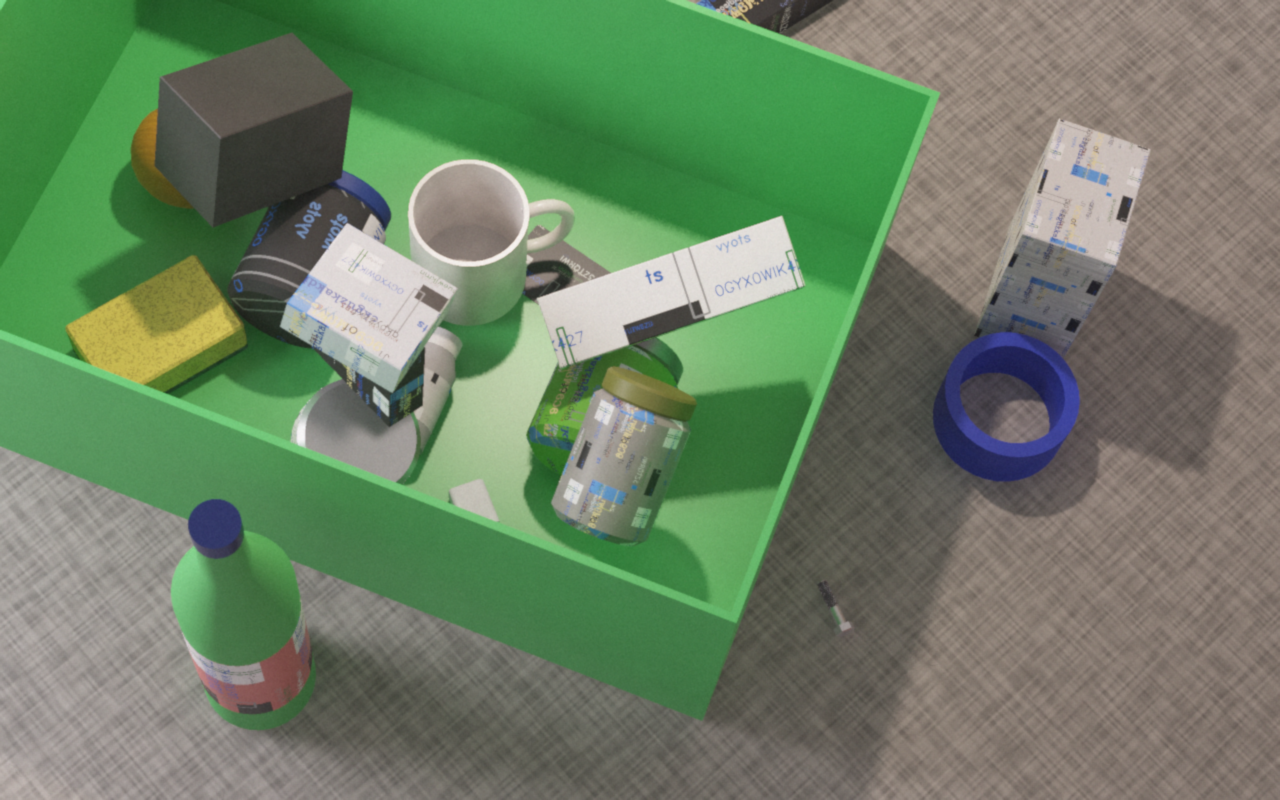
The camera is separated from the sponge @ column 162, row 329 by 1.6 m.
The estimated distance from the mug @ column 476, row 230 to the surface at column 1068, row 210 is 0.4 m.
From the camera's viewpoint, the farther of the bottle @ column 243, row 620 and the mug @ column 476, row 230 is the mug.
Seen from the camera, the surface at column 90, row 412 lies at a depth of 1.5 m.
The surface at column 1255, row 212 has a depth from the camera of 1.8 m.
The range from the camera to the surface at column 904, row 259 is 1.7 m.
